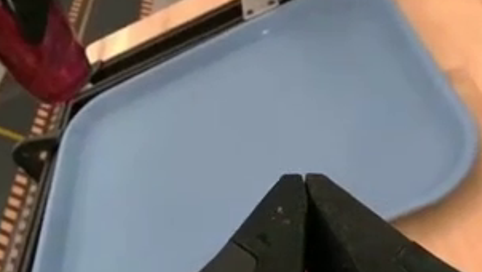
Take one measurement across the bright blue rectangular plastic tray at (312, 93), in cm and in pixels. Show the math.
True span ~ 45.4 cm
Edges: (45, 214), (440, 73)
Span in pixels = sqrt((440 - 45)**2 + (214 - 73)**2) = 419 px
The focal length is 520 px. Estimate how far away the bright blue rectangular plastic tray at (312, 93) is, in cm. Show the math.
Depth = focal length * true span / span in pixels = 520 * 45.4 / 419 = 56.3 cm
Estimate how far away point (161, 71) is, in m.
0.70
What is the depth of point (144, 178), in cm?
59.3
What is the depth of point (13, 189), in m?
2.31
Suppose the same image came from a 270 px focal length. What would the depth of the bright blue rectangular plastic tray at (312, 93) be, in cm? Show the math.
Depth = focal length * true span / span in pixels = 270 * 45.4 / 419 = 29.3 cm
